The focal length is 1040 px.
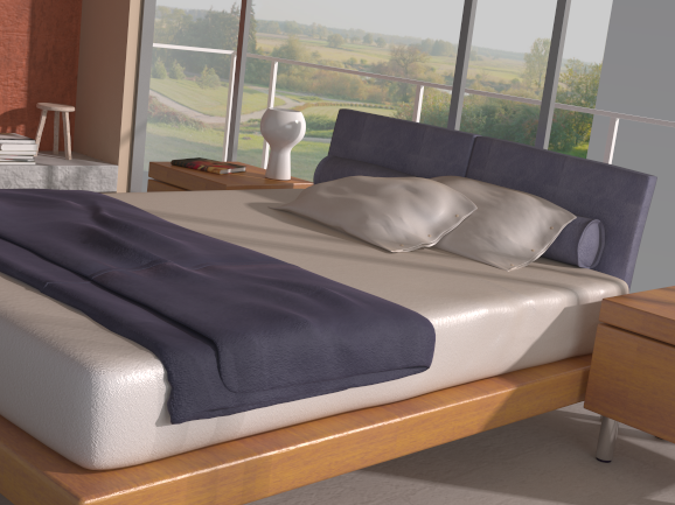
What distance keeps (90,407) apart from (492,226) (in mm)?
1964

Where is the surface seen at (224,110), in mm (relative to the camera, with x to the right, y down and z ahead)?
(-2545, -3229, 23629)

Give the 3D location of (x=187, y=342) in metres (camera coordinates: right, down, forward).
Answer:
(-0.34, 0.21, 2.40)

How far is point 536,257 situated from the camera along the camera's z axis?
373 centimetres

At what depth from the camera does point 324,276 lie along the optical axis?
10.5 feet

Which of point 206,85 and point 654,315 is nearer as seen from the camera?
point 654,315

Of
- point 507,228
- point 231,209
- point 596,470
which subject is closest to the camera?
point 596,470

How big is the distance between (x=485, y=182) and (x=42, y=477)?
93.6 inches

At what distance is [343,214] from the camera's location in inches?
155

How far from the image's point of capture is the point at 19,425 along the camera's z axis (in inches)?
96.0

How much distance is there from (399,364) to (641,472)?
45.1 inches

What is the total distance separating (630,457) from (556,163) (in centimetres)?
119

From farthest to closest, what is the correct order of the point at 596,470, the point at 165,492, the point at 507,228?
the point at 507,228 → the point at 596,470 → the point at 165,492

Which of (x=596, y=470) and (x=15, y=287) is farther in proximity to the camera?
(x=596, y=470)

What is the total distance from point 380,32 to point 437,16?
1350mm

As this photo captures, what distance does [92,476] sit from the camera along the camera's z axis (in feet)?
7.46

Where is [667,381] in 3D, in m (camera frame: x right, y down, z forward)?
(1.04, 0.41, 3.23)

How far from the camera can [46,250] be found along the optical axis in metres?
3.02

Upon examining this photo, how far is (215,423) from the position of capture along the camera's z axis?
2.45 meters

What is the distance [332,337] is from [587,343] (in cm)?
131

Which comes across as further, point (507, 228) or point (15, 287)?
point (507, 228)

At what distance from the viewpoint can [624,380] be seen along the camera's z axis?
3.34 metres

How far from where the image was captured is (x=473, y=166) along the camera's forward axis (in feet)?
14.2
